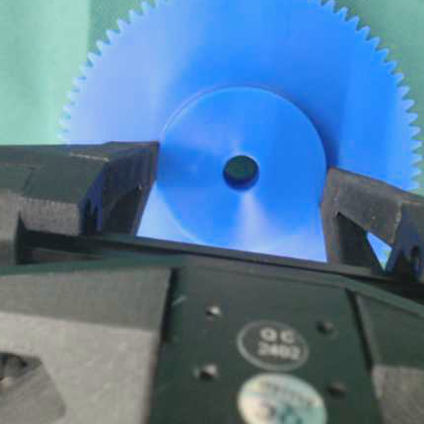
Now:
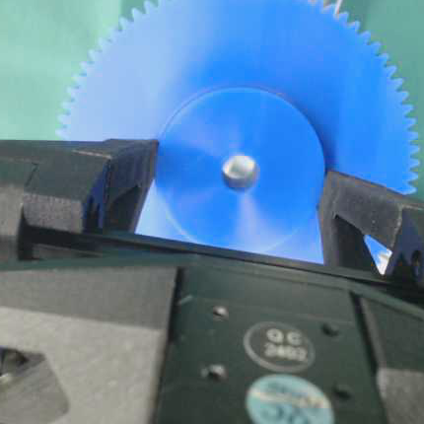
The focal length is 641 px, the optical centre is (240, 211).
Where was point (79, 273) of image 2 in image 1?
moved
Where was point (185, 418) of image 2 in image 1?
on the gripper
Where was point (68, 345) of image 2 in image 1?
moved
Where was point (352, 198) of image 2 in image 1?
moved
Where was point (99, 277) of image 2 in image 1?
moved
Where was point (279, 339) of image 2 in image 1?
moved
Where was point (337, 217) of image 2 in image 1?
moved
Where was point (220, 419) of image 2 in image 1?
on the gripper
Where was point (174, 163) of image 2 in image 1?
moved
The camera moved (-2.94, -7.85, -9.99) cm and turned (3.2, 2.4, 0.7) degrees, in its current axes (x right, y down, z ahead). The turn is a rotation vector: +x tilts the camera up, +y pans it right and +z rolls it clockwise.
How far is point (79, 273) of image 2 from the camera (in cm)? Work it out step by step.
Same point in image 1: it moved, so can't triangulate
Depth ~ 9.8 cm
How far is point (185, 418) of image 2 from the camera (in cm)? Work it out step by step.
Same point in image 1: it moves with the camera, so can't triangulate
Depth ~ 7.4 cm
